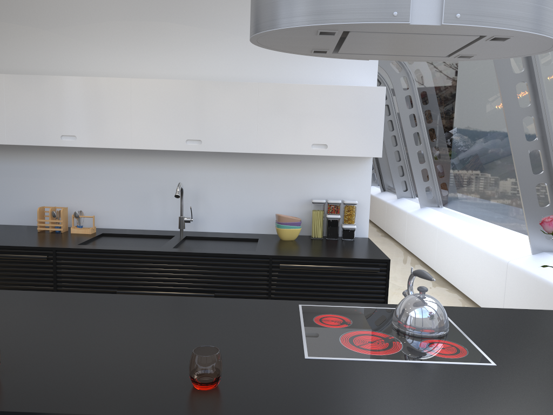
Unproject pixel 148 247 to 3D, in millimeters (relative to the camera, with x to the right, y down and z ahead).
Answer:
(-872, 275, 3271)

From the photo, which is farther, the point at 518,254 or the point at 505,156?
the point at 505,156

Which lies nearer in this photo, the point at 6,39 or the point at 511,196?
the point at 6,39

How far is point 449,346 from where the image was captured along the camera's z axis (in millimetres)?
1745

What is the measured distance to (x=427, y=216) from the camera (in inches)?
275

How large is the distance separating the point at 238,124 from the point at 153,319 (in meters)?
1.95

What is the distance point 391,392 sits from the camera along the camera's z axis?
1.40 meters

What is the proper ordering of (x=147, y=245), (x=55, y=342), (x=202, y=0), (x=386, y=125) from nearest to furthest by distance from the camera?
(x=55, y=342), (x=147, y=245), (x=202, y=0), (x=386, y=125)

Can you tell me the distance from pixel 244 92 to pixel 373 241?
18.2ft

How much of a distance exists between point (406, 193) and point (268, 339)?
7929 mm

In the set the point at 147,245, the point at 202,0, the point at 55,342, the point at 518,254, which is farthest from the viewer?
the point at 518,254

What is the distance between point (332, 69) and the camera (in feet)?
12.5

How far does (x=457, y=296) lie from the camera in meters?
5.33

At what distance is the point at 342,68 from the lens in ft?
12.5

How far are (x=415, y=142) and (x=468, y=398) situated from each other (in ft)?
23.8

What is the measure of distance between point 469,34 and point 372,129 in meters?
1.97

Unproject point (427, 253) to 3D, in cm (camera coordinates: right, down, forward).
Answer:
(208, 64, 661)

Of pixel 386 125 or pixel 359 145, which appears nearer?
pixel 359 145

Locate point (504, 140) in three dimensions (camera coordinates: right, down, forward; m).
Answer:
(2.35, -0.69, 4.92)

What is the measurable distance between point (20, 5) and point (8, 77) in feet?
2.30

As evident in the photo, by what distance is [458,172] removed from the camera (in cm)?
651

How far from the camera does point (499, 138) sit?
5.04 metres

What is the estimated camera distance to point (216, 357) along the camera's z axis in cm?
136
